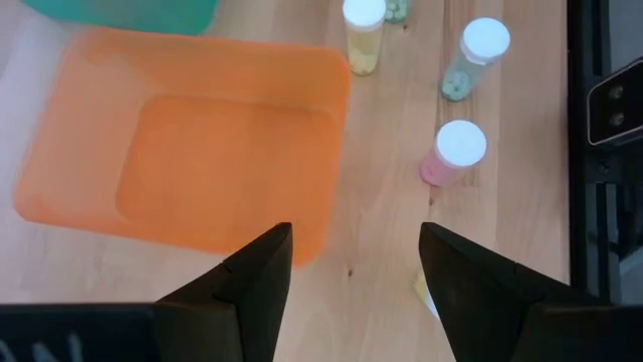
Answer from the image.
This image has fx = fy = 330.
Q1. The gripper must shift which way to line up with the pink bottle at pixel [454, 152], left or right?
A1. Right

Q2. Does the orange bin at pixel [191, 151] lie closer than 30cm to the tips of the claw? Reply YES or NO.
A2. YES

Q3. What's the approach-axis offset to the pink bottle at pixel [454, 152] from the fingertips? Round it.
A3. 3in

